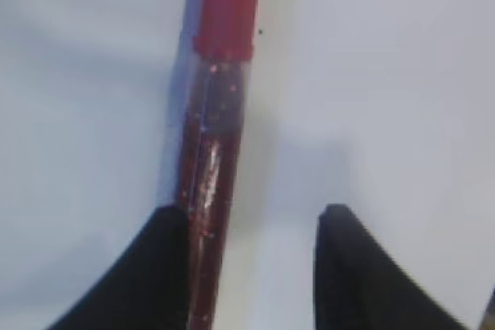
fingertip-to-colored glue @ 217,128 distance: 0.03 metres
